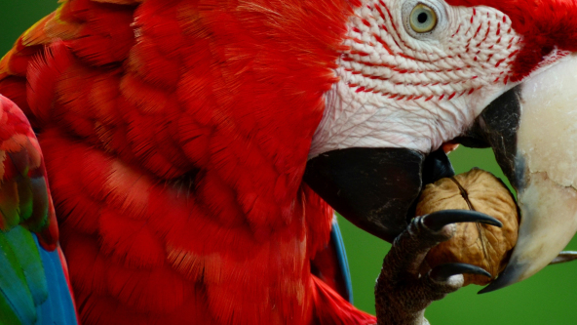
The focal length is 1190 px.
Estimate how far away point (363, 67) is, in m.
0.376
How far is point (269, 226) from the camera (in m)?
0.376
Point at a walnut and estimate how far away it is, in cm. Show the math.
Location: (474, 234)
Endpoints: (459, 174), (490, 281)
Span in the image = sqrt((490 - 459)^2 + (281 - 174)^2) = 111 px
Actual span ≈ 3.5 cm
Depth = focal length * actual span / span in the image = 1190 * 3.5 / 111 = 37.5 cm
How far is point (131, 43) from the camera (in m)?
0.365
